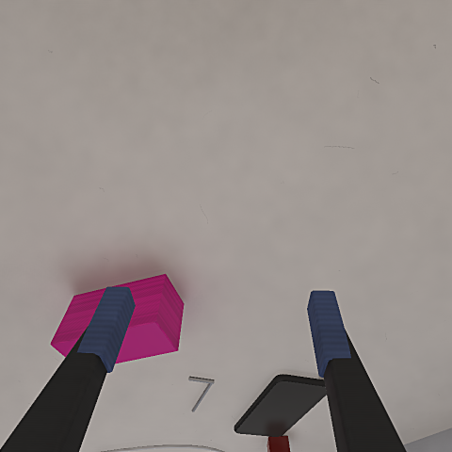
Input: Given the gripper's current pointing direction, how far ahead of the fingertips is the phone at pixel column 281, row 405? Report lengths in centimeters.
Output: approximately 8.5 cm
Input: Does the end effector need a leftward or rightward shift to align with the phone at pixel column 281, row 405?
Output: right
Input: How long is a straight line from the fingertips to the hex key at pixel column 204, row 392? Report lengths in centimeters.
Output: approximately 29.8 cm
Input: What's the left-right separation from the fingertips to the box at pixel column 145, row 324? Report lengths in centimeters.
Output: left: 6.0 cm
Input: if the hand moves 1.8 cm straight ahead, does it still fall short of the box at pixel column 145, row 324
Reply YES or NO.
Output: YES
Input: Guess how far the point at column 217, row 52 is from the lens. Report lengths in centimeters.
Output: approximately 16.2 cm
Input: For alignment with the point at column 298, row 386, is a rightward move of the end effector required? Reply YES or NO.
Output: YES
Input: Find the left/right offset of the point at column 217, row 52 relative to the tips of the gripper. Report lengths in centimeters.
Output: left: 0.6 cm
